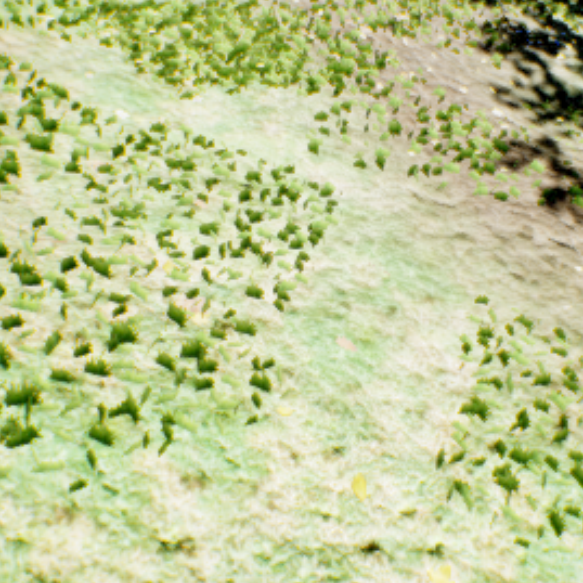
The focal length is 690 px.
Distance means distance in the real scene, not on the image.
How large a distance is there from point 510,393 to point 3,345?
7.71 ft

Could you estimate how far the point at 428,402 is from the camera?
11.0 ft

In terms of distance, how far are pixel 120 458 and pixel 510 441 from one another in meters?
1.76

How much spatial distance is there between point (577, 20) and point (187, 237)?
821 cm

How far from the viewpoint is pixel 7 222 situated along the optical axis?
355 centimetres

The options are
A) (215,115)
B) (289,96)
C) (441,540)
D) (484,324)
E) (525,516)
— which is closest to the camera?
(441,540)

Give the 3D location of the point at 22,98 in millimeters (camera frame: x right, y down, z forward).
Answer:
(-1645, -1216, 4406)

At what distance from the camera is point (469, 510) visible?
294cm

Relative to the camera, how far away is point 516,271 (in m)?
4.29

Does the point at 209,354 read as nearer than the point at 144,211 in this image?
Yes

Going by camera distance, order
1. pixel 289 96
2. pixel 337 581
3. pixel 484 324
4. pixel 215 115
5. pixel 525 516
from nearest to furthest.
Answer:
pixel 337 581
pixel 525 516
pixel 484 324
pixel 215 115
pixel 289 96

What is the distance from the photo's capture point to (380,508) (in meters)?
2.86

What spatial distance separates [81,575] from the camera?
239 cm

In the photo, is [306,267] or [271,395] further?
[306,267]

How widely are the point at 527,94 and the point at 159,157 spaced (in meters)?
4.22

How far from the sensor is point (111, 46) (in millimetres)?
5281

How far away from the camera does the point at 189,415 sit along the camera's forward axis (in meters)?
2.94

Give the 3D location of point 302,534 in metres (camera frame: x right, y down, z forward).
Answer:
(0.06, 0.90, 2.69)

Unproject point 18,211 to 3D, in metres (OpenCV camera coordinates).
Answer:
(-1.36, -0.42, 3.63)

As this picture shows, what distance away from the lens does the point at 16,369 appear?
9.39ft

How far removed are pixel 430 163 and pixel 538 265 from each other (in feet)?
3.87

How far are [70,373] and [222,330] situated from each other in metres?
0.75

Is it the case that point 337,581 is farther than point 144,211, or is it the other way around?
point 144,211
